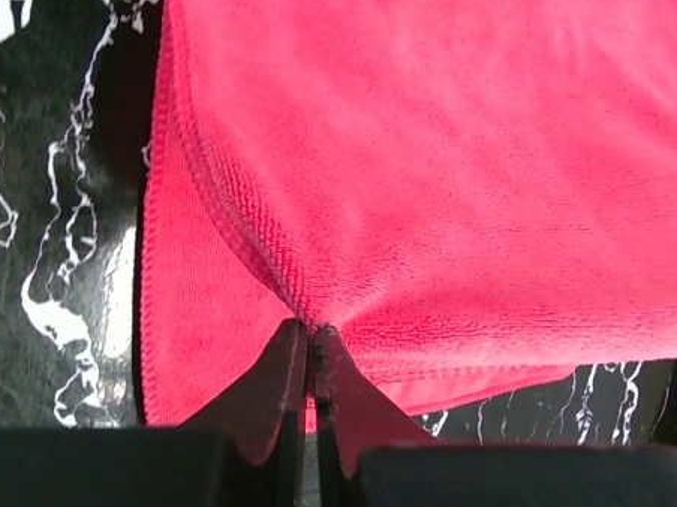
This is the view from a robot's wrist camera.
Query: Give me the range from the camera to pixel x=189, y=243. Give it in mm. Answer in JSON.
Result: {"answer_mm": 237}
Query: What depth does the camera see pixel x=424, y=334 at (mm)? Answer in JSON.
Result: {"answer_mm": 170}
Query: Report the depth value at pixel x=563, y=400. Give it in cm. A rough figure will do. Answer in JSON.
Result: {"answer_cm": 40}
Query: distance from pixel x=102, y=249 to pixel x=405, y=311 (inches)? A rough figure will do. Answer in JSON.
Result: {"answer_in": 5}
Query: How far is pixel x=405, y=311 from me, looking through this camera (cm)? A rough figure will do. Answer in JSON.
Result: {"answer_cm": 17}
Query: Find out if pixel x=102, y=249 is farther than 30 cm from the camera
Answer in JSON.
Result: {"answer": false}
